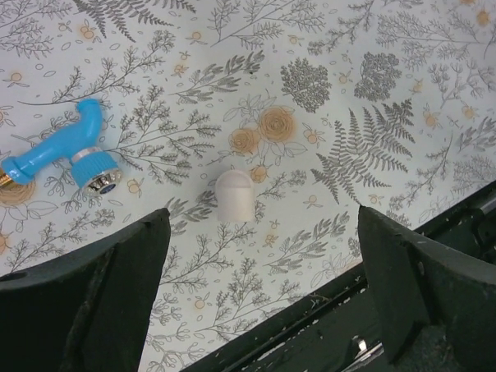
How far from the tips of my gripper is the white plastic fitting? Report lengths in inches. No need to be exact. Leave out the unit. Answer: 6
side-to-side offset of the blue faucet from fingertips
Report lengths in inches. No need to be exact. Leave out the unit. Count right as positive. Answer: -6
Going 5.5 inches along the direction the fingers point: short of the blue faucet still? (yes/no) Answer: No.
